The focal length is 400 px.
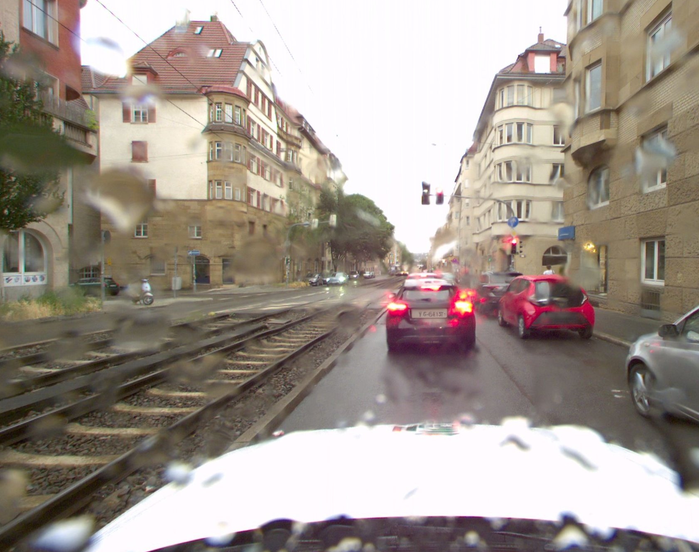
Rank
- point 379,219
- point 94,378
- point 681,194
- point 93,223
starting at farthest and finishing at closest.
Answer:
point 379,219, point 93,223, point 681,194, point 94,378

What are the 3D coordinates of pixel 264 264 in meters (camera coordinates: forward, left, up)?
(43.20, 8.19, 1.21)

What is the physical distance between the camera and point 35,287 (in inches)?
782

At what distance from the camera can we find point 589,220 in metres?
14.9

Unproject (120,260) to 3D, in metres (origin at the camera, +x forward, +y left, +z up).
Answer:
(38.70, 19.12, 1.38)

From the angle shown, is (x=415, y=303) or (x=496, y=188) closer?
(x=415, y=303)

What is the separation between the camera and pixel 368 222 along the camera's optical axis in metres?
60.6

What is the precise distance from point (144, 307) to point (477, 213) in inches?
1472

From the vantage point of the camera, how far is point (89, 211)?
138 feet

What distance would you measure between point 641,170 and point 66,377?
14.6 meters

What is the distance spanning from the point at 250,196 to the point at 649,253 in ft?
114

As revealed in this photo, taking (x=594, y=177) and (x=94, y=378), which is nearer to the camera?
(x=94, y=378)

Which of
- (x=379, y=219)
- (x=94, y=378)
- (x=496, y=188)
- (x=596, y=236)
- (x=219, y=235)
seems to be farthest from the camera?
(x=379, y=219)

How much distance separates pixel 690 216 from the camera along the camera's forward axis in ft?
28.8

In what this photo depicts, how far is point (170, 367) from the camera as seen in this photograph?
299 inches

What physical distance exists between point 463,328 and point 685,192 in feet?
23.9

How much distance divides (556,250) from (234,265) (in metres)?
29.9

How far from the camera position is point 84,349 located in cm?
925

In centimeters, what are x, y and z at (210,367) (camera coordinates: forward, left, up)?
(744, 228, -155)

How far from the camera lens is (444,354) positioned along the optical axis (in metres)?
7.40

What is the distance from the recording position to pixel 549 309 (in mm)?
8375

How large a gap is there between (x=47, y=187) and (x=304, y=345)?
11109mm

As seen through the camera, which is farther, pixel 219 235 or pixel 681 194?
pixel 219 235
